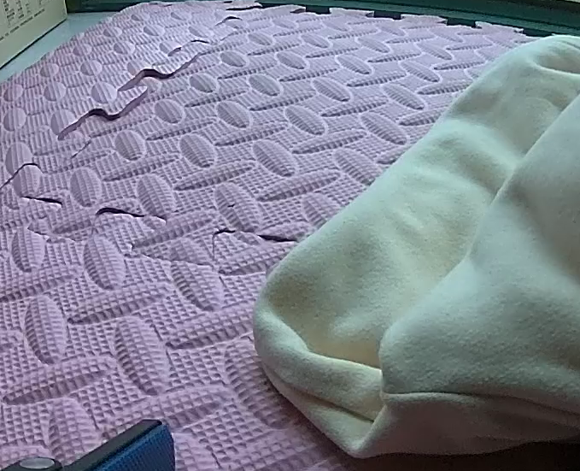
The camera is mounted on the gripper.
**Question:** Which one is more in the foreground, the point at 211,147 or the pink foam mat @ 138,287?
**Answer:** pink foam mat @ 138,287

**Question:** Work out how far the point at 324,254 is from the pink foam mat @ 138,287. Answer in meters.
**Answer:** 0.071

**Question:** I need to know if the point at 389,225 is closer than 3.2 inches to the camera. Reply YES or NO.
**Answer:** NO

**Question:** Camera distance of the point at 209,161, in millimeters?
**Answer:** 283

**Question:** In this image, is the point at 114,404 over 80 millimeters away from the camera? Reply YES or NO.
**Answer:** YES

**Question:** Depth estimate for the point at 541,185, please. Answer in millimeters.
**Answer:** 145

